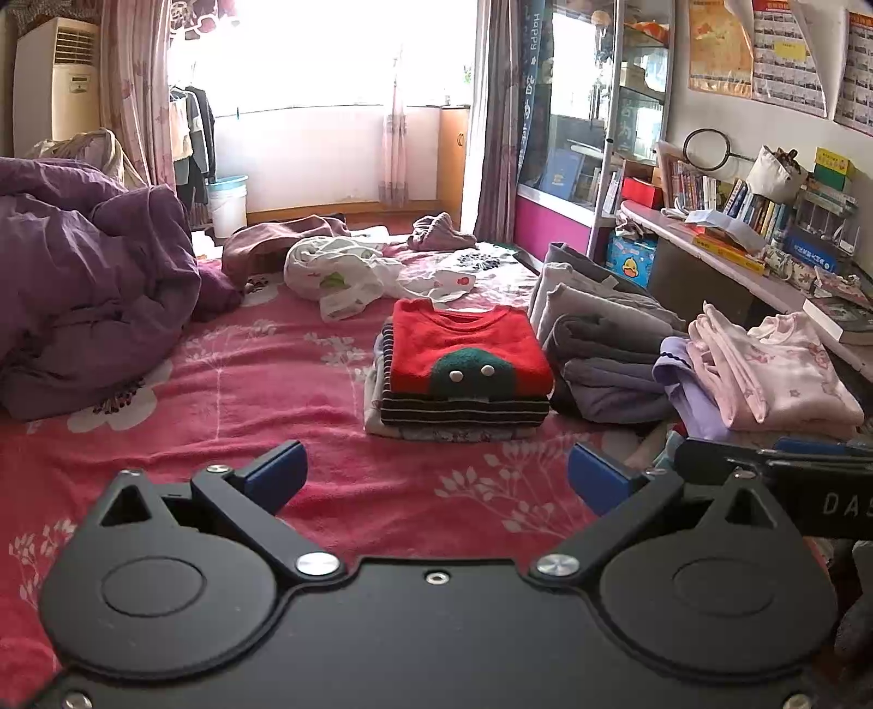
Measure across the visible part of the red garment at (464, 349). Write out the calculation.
Physical size ≈ 18.2 cm
Opposite edges: (394, 344), (544, 356)
Size in the image = √((544 - 394)² + (356 - 344)²) = 150 px
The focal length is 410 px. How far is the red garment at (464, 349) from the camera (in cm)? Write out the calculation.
Distance from the camera = focal length · physical size / size in the image = 410 · 18.2 / 150 = 49.7 cm
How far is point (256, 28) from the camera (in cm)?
215.0
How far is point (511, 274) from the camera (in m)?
0.984
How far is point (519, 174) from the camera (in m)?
2.030
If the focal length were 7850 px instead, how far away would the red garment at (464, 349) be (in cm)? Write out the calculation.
Distance from the camera = focal length · physical size / size in the image = 7850 · 18.2 / 150 = 952.5 cm
